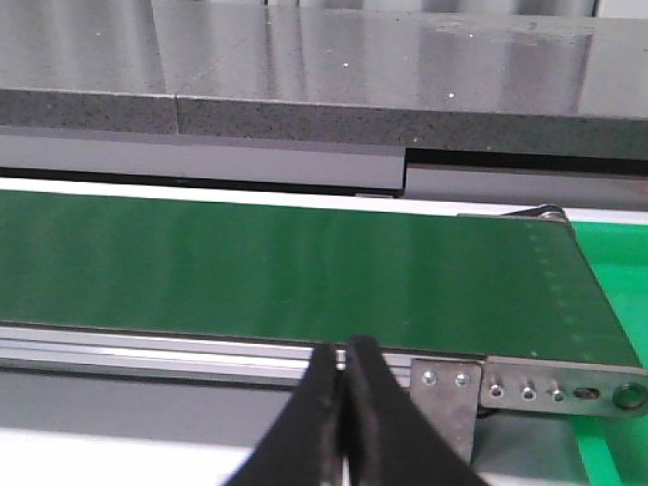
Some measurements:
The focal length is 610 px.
Question: distance from camera to point (334, 192), in cm?
Answer: 59.7 cm

Question: What is the depth value of point (360, 359), in cm?
Answer: 10.4 cm

Question: how far away is point (349, 214) from the camera in this shot
In cm, please.
Answer: 41.4 cm

Question: Give the depth of point (64, 121) relative to the camera. In cm, please.
Answer: 58.0 cm

